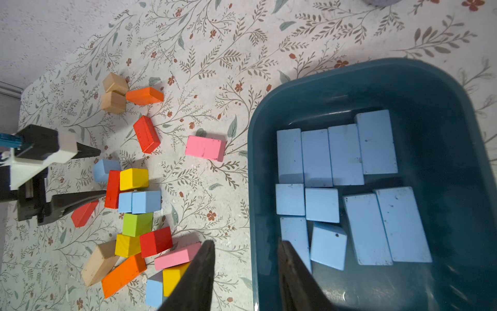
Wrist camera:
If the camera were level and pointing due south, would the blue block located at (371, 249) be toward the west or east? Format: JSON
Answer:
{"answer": "west"}
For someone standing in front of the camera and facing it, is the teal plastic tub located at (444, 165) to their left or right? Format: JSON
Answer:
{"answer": "left"}
